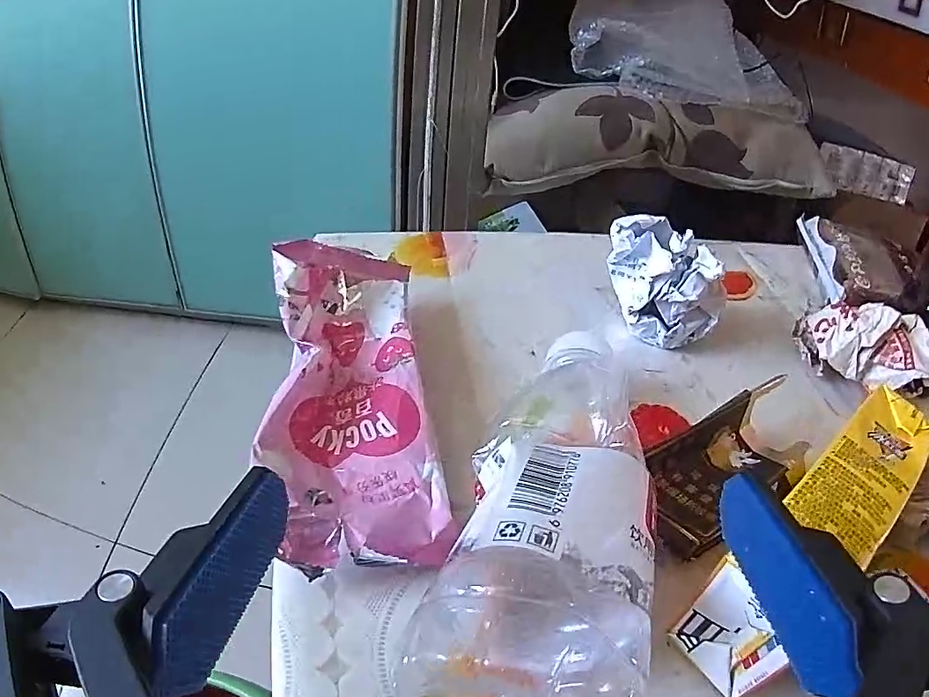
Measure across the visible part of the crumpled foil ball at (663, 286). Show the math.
Real span: about 7.0 cm
Edge pixels: (662, 351), (666, 219)
Apparent span = sqrt((666 - 662)^2 + (351 - 219)^2) = 132 px
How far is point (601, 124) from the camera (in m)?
0.64
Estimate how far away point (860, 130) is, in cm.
108.5
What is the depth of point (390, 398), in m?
0.21
